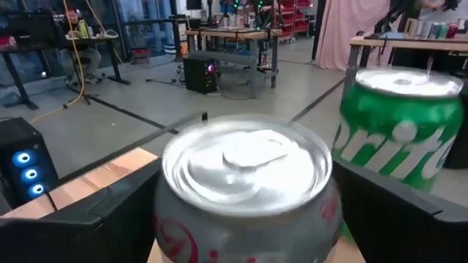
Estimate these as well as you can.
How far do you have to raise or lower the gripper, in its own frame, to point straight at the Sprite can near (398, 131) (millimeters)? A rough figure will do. up 9
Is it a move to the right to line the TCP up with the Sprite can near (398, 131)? Yep.
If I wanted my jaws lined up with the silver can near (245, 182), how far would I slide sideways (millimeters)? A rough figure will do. left 6
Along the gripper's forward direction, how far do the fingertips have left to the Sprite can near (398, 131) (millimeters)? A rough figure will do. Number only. 24
